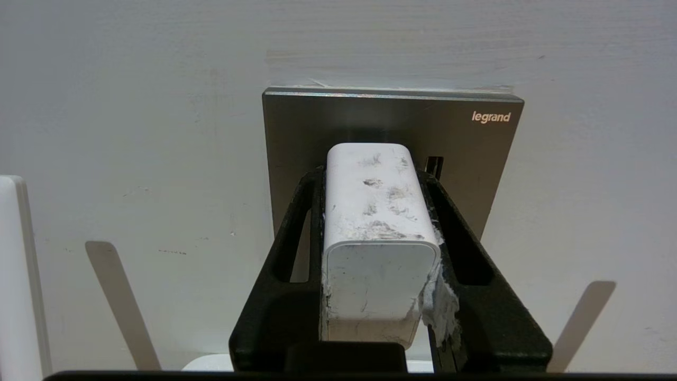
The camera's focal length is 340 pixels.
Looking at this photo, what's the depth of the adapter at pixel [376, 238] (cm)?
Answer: 8.3 cm
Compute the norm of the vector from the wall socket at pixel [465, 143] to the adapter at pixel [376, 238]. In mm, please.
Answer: 59 mm
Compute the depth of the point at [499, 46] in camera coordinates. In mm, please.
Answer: 111 mm
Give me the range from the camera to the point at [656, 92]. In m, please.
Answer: 0.118 m
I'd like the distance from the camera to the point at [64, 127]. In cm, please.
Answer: 13.1 cm
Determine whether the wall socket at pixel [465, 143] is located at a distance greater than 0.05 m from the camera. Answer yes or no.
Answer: yes
